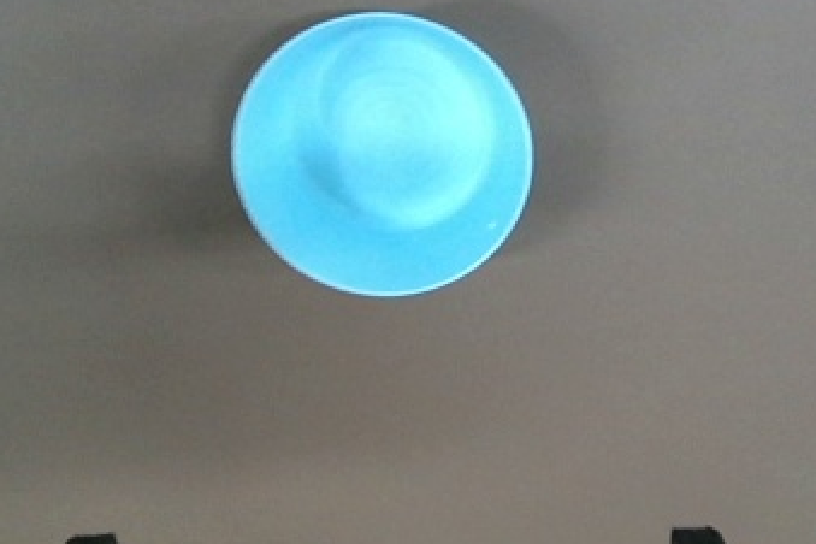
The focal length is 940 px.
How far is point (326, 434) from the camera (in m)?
0.478
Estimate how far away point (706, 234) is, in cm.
43.4
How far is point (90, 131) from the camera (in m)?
0.421
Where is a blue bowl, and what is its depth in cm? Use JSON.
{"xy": [381, 131], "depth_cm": 42.0}
